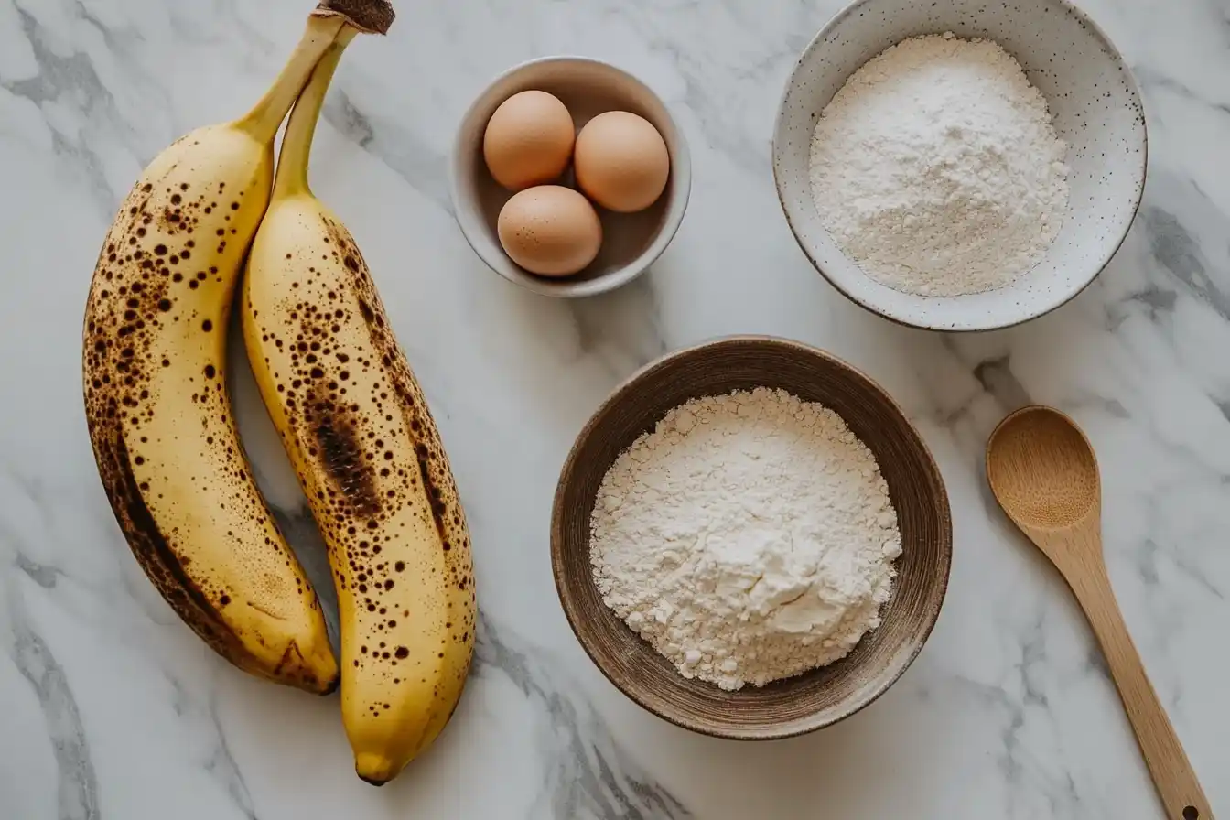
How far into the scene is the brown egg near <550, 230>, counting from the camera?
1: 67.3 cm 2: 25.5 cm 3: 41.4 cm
1: 67.3 cm
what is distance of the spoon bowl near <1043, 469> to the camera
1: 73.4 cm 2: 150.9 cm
1: 73.4 cm
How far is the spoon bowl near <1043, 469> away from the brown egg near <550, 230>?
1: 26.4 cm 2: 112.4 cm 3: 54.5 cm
1: 26.4 cm
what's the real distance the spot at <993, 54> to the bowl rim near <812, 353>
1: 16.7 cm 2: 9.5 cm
1: 16.7 cm
